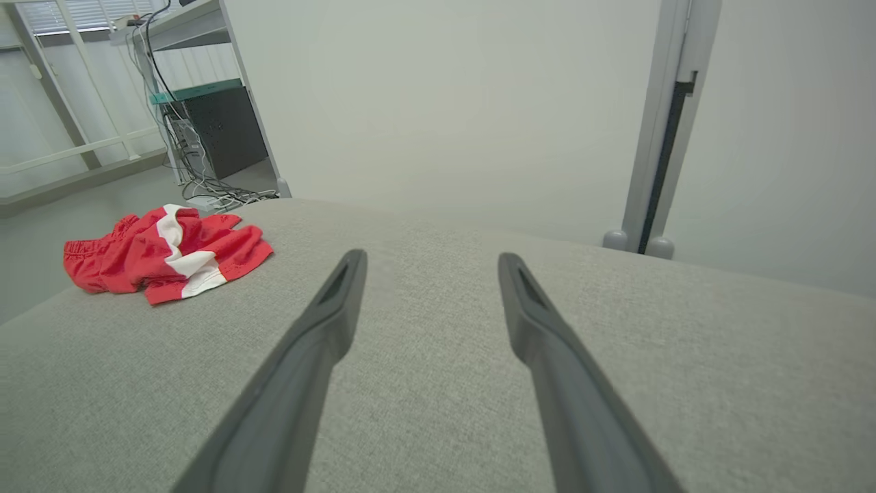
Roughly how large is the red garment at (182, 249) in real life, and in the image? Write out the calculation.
True size ~ 22.0 cm
Edges: (71, 279), (259, 229)
Size in pixels = sqrt((259 - 71)**2 + (279 - 229)**2) = 195 px
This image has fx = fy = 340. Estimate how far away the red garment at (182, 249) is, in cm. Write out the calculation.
Depth = focal length * true size / size in pixels = 340 * 22.0 / 195 = 38.4 cm
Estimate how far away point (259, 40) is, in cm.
83.2
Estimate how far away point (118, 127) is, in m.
2.328
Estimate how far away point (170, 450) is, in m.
0.195
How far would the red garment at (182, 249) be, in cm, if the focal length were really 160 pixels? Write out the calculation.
Depth = focal length * true size / size in pixels = 160 * 22.0 / 195 = 18.1 cm
